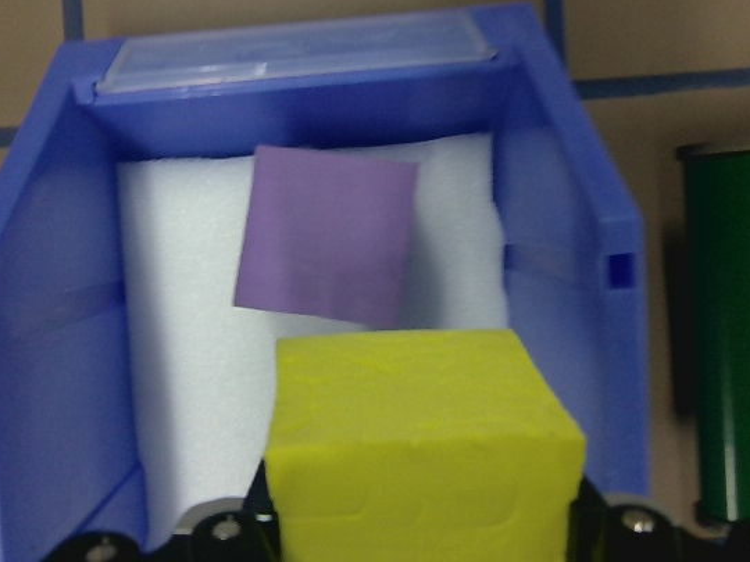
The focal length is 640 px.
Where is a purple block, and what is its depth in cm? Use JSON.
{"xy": [331, 214], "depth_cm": 22.9}
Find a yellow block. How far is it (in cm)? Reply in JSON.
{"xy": [424, 444], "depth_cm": 11.6}
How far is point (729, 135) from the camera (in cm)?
32.3
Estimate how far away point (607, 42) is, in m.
0.32
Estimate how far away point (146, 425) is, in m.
0.29
